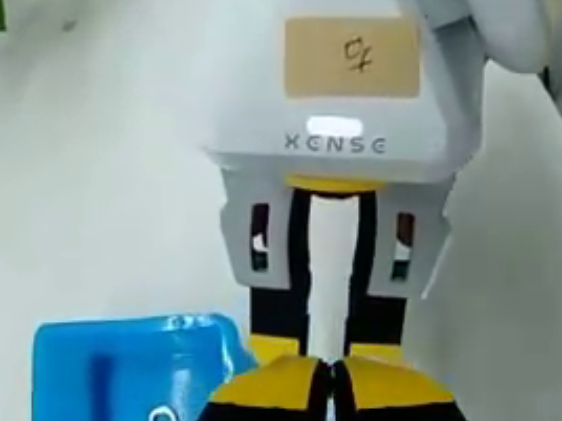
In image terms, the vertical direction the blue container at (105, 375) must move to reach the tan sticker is up.
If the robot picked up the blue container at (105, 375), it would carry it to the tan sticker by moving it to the right in the frame.
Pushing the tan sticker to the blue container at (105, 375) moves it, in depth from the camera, farther
